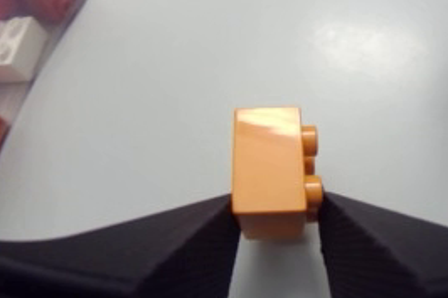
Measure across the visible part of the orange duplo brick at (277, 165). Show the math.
Physical size: about 3.7 cm
Edges: (277, 108), (277, 239)
Apparent size = 239 - 108 = 131 px
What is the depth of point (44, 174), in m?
0.15
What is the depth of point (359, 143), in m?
0.14
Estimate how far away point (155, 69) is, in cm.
17.3
